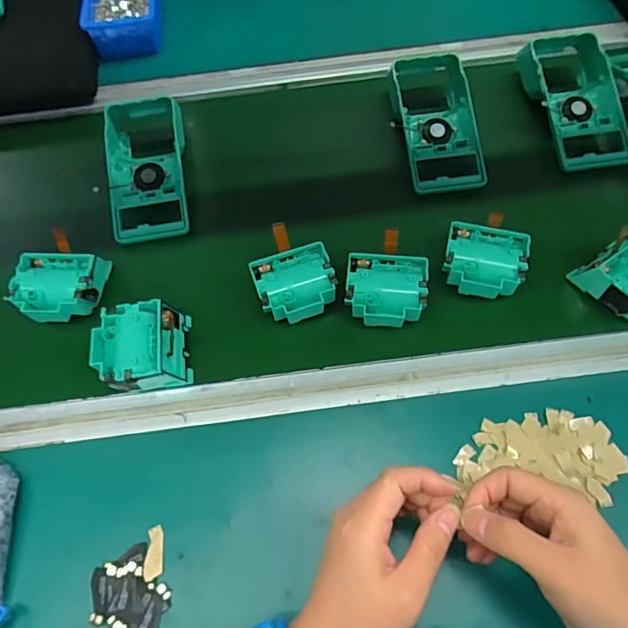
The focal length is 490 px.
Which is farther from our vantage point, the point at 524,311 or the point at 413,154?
the point at 413,154

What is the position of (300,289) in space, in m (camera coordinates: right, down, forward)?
(-0.012, -0.023, 0.455)

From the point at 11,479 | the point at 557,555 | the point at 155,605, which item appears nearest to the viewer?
the point at 557,555

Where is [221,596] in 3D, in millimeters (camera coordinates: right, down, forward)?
(-69, 211, 369)

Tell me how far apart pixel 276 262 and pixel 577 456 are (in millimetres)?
305

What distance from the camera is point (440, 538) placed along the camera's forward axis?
1.015ft

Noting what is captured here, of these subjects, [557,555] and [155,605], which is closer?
[557,555]

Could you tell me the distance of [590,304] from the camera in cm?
46.7

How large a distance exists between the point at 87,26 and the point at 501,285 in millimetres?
629

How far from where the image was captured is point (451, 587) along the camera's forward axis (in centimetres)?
37.1

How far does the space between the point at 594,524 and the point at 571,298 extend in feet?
0.791

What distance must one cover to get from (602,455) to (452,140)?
1.174 feet

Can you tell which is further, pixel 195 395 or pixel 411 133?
pixel 411 133

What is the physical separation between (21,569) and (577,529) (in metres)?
0.400

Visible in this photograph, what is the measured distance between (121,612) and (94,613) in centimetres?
2.1

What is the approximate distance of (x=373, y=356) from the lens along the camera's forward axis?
490mm

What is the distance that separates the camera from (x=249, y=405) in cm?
44.0

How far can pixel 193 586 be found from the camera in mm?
374

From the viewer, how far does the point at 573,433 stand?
40.9 cm

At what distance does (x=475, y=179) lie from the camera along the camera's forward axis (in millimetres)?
540

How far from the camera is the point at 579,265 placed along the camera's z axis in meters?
0.486

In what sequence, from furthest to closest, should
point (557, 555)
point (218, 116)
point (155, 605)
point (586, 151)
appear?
point (218, 116) → point (586, 151) → point (155, 605) → point (557, 555)

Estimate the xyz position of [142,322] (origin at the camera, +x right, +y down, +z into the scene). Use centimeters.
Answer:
(-15.5, 0.8, 44.8)
